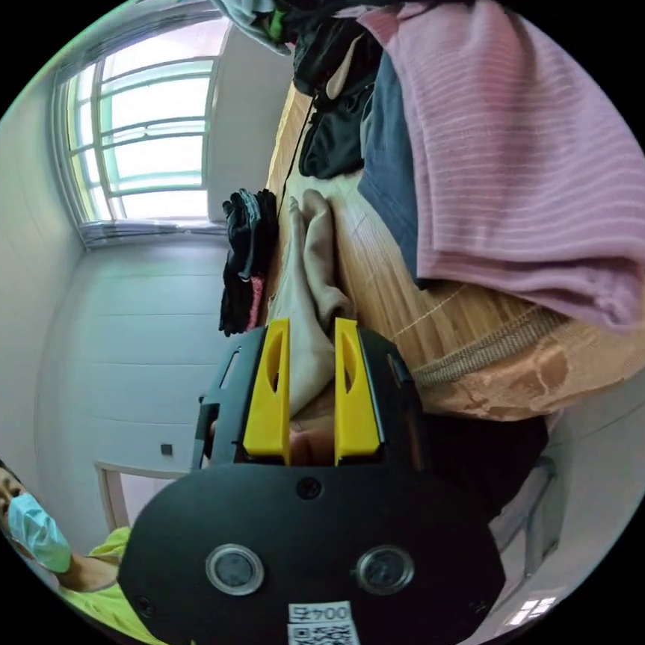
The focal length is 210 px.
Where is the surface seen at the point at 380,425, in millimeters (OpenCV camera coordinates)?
(20, 35, 64)

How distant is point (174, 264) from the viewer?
5.758 feet

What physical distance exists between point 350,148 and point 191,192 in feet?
7.325

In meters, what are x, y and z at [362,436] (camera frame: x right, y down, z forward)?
(0.013, 0.037, 0.062)

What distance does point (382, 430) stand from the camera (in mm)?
63

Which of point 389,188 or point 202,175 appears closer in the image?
point 389,188

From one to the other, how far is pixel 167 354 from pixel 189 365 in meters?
0.214

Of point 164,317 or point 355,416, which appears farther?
point 164,317

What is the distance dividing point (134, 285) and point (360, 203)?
2.288m

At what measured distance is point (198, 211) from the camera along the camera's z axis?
1.816 meters

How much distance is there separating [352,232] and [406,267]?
97 mm

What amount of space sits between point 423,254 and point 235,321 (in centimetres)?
104.4

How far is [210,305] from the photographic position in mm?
1716

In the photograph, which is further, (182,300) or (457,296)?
(182,300)

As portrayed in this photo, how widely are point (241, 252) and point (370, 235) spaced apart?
639 mm

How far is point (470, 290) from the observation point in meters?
0.091

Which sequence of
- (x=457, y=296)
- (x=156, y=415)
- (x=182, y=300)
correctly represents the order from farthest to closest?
(x=182, y=300), (x=156, y=415), (x=457, y=296)

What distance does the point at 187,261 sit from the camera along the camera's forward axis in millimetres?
1823

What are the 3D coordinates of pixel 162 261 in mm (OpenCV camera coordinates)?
(-1625, -643, 1715)

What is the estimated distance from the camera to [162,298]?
61.81 inches

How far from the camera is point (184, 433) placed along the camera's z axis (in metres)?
1.185

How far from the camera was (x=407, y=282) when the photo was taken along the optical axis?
0.454 ft

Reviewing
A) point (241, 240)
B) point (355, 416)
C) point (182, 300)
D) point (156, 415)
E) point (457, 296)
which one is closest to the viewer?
point (355, 416)
